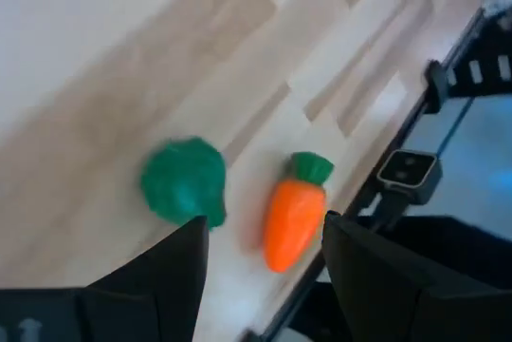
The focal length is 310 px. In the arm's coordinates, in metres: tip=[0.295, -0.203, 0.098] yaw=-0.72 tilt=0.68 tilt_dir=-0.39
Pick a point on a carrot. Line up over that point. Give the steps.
Carrot: pixel (299, 202)
Going straight down, the gripper lands at: (184, 199)
Offset right in the picture ~ 0.092 m
Offset up in the picture ~ -0.017 m
Picture right, in the arm's axes = (cos(yaw), sin(yaw)) = (cos(-0.72), sin(-0.72)) = (0.752, -0.659)
Picture up, in the arm's axes = (-sin(yaw), cos(yaw)) = (0.659, 0.752)
Move = offset right * picture right + offset up * picture up = 0.092 * (0.752, -0.659) + (-0.017) * (0.659, 0.752) = (0.058, -0.073) m
Target = tip + move = (0.295, -0.203) + (0.058, -0.073) = (0.353, -0.276) m
Distance to move = sqrt(0.058**2 + (-0.073)**2) = 0.093 m
Lined up before the move (within 0.02 m)? 0.093 >= 0.02, so no
